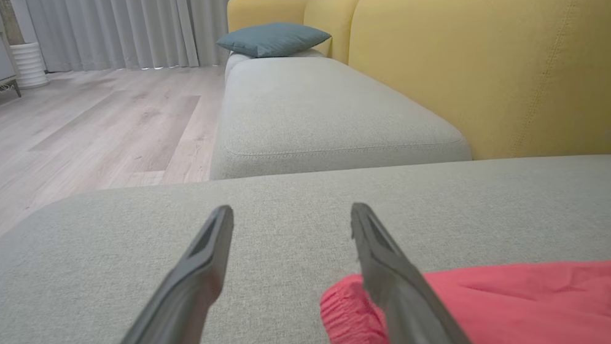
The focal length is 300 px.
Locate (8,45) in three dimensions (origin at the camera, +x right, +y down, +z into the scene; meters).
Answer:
(-2.275, -0.977, 2.127)

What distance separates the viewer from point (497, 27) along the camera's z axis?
0.639m

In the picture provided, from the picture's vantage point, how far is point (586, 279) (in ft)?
0.713

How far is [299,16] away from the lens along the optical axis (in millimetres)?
2569

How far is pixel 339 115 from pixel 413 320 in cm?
64.1

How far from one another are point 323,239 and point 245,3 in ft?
8.997

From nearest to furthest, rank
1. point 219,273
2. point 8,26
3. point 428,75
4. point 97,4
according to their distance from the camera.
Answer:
point 219,273 < point 428,75 < point 8,26 < point 97,4

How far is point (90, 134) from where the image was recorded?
1543 mm

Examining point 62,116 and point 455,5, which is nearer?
point 455,5

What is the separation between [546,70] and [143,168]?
130.4 cm

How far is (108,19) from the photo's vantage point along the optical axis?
3050 millimetres

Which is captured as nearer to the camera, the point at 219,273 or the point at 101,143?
the point at 219,273

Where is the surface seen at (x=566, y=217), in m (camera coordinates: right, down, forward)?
(0.279, 0.048, 0.322)

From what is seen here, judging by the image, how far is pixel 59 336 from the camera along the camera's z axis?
0.645 ft

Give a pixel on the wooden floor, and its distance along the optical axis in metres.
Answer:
(50, 137), 1.501 metres

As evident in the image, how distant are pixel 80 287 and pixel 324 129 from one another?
0.496 m

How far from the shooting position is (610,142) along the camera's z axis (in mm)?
639

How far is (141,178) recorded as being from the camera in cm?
113.1
